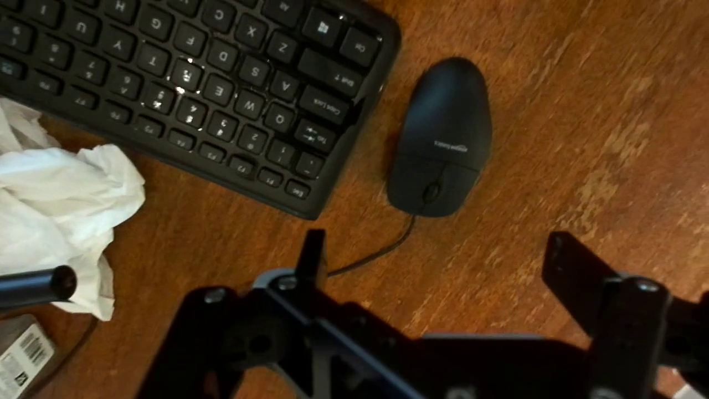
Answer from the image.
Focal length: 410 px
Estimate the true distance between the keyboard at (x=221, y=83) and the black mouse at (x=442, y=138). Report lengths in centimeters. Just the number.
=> 13.5
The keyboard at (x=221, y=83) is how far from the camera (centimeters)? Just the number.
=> 23.5
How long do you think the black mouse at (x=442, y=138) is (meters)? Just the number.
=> 0.106
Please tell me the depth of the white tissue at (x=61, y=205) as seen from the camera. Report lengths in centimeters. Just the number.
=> 26.0
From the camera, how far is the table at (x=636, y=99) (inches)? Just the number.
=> 11.2
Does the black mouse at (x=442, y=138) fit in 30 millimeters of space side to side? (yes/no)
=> no
